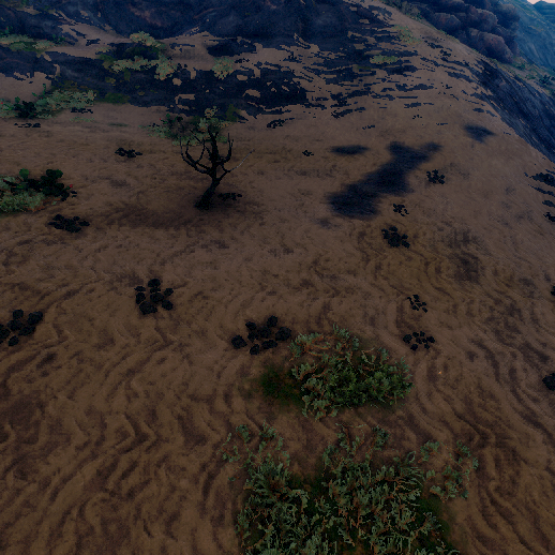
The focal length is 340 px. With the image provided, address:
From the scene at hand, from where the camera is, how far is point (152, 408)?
13.9 feet

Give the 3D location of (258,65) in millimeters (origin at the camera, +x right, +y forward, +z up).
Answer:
(-892, 16469, 10365)

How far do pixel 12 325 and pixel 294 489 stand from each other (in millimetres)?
4337

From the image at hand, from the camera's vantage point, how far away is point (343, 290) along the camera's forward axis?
21.3 feet

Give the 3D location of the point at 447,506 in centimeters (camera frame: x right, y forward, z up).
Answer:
(182, 367, -244)

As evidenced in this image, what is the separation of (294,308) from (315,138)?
9570 mm

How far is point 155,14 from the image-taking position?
67.9 ft

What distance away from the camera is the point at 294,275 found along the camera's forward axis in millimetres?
6721

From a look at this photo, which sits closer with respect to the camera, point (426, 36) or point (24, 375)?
point (24, 375)

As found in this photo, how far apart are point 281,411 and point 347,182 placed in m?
8.18

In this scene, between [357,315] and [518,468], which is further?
[357,315]

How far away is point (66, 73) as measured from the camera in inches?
626

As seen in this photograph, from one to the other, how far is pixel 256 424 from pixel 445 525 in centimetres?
221

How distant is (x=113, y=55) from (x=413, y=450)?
20.6m

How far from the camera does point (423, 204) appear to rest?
9.88 m

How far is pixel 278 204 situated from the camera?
9.35 meters

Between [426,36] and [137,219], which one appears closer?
[137,219]

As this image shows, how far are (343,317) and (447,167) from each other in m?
8.64

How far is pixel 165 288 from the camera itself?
19.7 ft

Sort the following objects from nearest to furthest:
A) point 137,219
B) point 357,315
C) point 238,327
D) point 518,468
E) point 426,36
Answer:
1. point 518,468
2. point 238,327
3. point 357,315
4. point 137,219
5. point 426,36

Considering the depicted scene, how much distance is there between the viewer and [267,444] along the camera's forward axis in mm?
3976

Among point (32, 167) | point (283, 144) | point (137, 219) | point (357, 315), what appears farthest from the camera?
point (283, 144)

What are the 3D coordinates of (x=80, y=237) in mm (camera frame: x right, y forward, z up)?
(-3909, 7022, 815)
